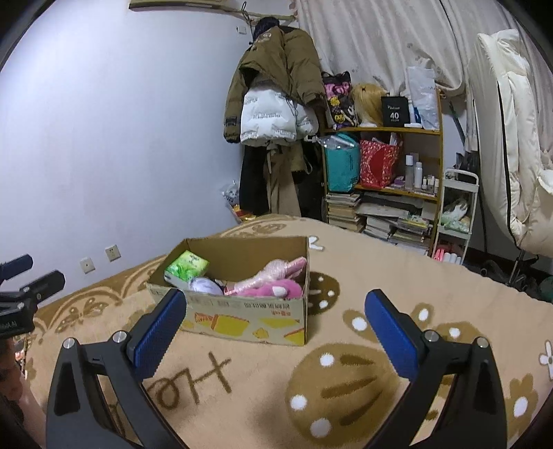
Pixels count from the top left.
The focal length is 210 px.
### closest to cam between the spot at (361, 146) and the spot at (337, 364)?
the spot at (337, 364)

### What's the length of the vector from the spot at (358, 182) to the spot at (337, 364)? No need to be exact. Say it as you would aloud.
forty-one inches

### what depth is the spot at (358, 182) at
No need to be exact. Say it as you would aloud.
forty-four inches

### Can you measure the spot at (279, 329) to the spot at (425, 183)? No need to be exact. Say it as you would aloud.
forty-three inches

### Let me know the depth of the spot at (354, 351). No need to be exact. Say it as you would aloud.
ten inches

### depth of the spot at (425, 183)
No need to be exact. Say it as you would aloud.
thirty-six inches

